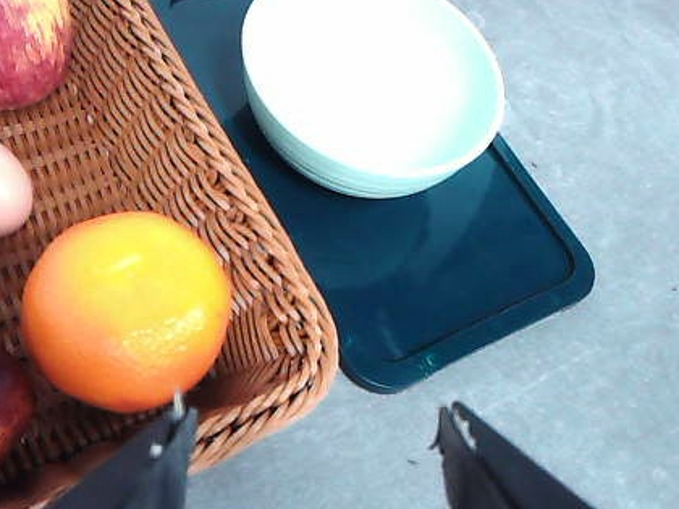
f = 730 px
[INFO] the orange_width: 7.3cm
